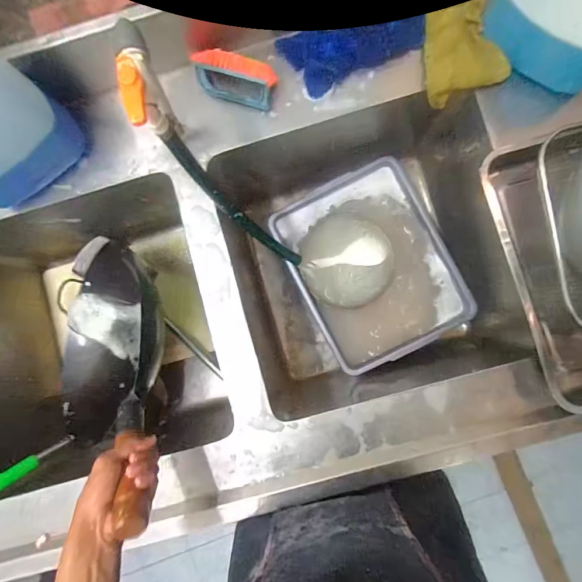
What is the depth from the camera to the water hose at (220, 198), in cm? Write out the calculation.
Edges: (166, 138), (294, 264)
Actual size parallel to the image plane ≈ 27.9 cm
Size in the image = √((294 - 166)² + (264 - 138)²) = 180 px
Focal length ≈ 360 px
Distance from the camera = focal length × actual size / size in the image = 360 × 27.9 / 180 = 55.8 cm
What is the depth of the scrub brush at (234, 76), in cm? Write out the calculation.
Edges: (190, 58), (277, 82)
Actual size parallel to the image plane ≈ 14.4 cm
Size in the image = √((277 - 190)² + (82 - 58)²) = 90 px
Distance from the camera = focal length × actual size / size in the image = 360 × 14.4 / 90 = 57.6 cm
